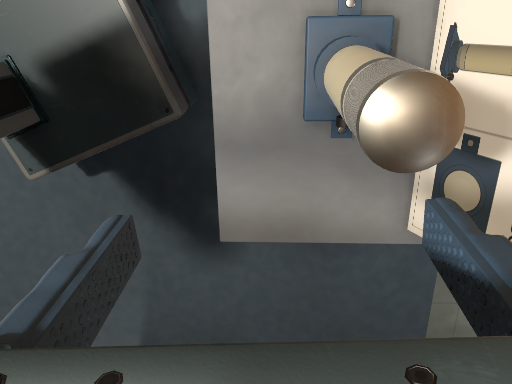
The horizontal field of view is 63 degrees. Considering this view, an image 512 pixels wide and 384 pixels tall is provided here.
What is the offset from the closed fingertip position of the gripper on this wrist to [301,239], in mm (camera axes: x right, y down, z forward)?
(52, 48, 383)

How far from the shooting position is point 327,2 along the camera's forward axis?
43.5 cm

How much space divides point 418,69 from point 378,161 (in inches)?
2.08

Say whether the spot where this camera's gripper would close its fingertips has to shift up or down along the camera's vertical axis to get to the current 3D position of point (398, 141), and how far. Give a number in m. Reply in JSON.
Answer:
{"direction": "up", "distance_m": 0.042}

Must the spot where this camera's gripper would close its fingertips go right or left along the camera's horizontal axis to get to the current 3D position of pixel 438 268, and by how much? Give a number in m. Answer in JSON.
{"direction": "right", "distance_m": 0.054}

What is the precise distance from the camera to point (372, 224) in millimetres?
533

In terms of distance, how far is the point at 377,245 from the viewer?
1471 millimetres

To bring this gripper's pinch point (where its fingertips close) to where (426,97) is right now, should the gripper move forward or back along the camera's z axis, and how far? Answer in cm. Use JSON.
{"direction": "forward", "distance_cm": 5.4}

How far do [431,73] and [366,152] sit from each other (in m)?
0.052

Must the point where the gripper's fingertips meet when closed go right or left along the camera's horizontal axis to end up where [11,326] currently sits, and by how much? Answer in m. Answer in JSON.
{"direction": "left", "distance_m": 0.069}

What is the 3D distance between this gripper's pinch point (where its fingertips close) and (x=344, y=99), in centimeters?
15.3

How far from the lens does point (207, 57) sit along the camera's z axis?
125.2 centimetres

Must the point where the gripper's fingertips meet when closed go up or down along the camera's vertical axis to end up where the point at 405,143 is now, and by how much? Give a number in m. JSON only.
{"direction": "up", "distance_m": 0.041}

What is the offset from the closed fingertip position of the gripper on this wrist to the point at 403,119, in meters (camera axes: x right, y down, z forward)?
(0.070, -0.053, 0.059)

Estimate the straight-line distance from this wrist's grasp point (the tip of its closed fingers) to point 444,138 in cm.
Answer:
12.0

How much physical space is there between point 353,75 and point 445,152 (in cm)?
8.5

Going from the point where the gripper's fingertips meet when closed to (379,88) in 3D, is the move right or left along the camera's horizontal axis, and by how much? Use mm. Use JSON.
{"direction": "right", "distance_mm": 58}

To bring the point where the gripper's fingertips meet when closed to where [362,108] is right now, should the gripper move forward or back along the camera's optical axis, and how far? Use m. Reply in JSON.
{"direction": "forward", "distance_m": 0.066}

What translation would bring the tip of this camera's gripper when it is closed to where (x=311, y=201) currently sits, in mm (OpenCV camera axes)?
(62, -3, 362)

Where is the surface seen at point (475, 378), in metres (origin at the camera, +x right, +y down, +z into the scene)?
(0.034, 0.029, 0.064)
